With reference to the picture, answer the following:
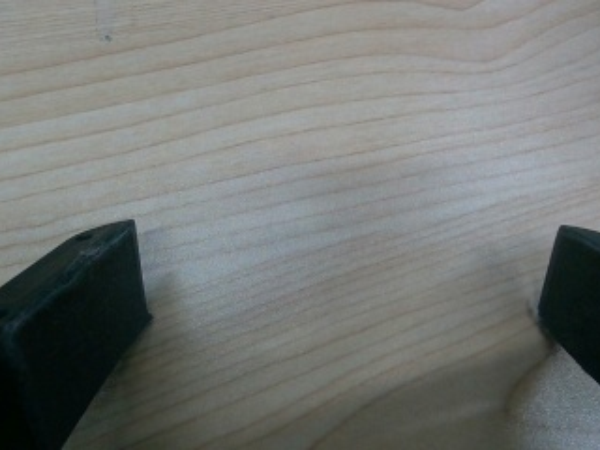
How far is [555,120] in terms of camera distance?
0.149m

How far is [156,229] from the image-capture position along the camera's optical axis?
12.5 cm

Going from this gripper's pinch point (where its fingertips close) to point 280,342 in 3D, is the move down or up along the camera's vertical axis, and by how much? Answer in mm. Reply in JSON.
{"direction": "down", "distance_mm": 28}

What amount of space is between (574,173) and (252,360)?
0.423 feet

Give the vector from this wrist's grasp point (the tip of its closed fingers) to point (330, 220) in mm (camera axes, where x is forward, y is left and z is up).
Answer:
(18, 1, 8)

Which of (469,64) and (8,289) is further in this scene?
(469,64)

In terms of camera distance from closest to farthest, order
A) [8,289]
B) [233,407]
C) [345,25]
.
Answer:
[8,289] < [233,407] < [345,25]

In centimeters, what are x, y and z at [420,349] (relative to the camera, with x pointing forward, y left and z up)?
(12.3, -3.7, -3.8)

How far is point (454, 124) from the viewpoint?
5.67 inches

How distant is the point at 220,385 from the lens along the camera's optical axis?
4.57 inches

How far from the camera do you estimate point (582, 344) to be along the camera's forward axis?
88mm

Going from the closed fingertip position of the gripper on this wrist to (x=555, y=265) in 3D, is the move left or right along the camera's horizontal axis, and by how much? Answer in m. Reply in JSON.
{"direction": "right", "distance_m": 0.047}

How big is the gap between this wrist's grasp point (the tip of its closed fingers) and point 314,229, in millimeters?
19

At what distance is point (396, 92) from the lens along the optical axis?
0.145 m

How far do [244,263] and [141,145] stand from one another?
51 mm

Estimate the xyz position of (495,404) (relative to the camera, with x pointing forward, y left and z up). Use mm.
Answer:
(121, -59, -54)

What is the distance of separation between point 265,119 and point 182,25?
1.81 inches

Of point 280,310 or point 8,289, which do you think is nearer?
point 8,289

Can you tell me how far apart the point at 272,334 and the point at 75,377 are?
0.061m

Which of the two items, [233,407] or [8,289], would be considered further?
[233,407]

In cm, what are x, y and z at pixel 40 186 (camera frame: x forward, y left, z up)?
(12.4, 8.0, 1.2)

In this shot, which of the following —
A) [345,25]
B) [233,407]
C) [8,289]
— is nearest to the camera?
[8,289]

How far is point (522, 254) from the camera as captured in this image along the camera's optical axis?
134mm

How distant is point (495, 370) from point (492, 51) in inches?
4.56

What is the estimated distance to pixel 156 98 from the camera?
5.31 inches

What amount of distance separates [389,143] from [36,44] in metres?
0.124

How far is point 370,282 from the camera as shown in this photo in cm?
12.7
